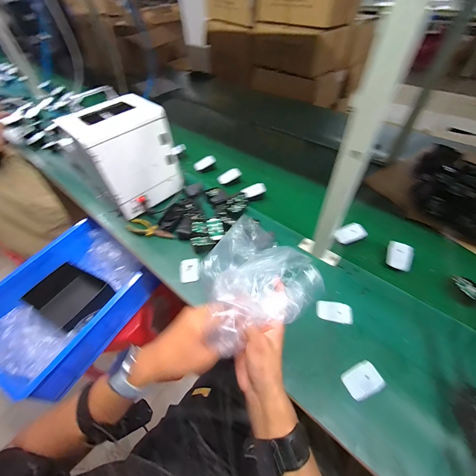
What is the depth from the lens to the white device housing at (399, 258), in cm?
59.9
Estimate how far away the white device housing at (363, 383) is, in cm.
44.7
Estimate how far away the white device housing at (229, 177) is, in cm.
82.5
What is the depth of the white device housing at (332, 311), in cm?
52.5
